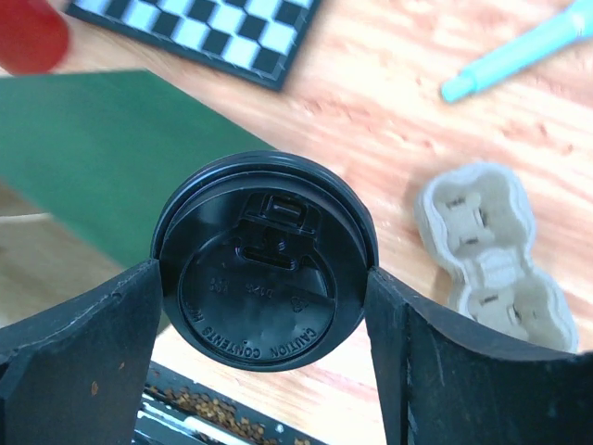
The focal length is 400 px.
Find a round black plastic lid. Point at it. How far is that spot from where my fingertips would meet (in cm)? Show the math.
Where the fingertips would meet: at (262, 268), depth ≈ 14.9 cm
Round black plastic lid: at (255, 321), depth ≈ 14.5 cm
Forward = object depth − fingertip depth = 14.5 − 14.9 = -0.4 cm
Right of the fingertips ≈ -0.3 cm
Down from the fingertips ≈ 1.9 cm
Distance = √(forward² + right² + down²) = √((-0.4)² + (-0.3)² + 1.9²) = 2.0 cm
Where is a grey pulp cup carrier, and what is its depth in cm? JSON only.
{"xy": [497, 255], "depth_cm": 39.1}
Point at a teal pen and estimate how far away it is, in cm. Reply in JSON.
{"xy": [538, 46], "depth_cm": 46.9}
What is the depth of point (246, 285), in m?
0.142
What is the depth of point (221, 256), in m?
0.139
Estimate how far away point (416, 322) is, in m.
0.089
